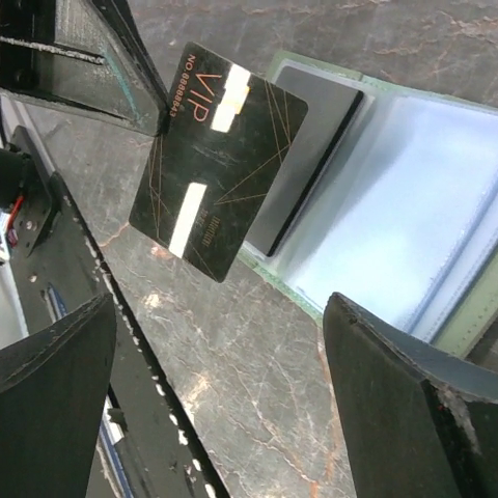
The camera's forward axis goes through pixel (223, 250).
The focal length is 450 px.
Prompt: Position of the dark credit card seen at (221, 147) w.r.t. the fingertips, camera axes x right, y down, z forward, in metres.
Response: (0.001, -0.056, 0.022)

